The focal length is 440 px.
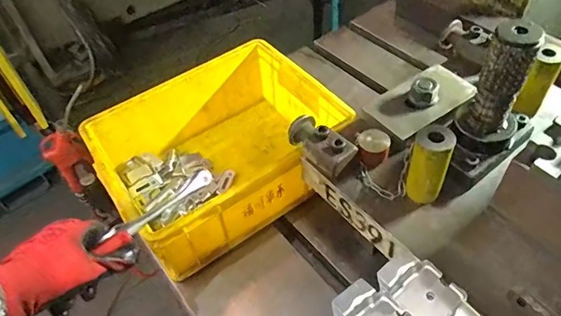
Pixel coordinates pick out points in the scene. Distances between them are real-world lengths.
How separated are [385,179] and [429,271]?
0.156 meters

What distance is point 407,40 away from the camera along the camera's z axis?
37.58 inches

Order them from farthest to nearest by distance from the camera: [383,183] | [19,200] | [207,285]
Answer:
[19,200] > [207,285] > [383,183]

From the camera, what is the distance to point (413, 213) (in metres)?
0.526

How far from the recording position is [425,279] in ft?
1.381

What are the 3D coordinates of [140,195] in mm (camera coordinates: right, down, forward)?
(-223, 61, 710)

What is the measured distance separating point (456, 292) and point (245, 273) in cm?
31.2

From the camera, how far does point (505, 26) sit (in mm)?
447

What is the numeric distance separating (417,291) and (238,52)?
0.508 m

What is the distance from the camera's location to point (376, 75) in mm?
919

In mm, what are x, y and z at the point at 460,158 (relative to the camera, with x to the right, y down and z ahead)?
(216, 1, 534)

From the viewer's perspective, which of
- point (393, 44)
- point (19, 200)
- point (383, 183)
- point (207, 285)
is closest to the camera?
point (383, 183)

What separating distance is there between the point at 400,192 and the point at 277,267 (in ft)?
0.675

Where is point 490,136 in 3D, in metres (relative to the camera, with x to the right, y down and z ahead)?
(0.252, -0.026, 0.534)

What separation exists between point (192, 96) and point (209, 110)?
0.050 meters

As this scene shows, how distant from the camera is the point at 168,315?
1.562 meters

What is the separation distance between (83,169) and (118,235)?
37.7 cm

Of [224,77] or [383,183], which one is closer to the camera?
[383,183]

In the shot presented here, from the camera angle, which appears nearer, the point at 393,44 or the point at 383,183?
the point at 383,183

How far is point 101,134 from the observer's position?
2.324 ft

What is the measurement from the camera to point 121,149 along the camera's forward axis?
2.449 ft

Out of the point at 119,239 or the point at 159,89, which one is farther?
the point at 159,89

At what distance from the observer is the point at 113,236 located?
0.472m
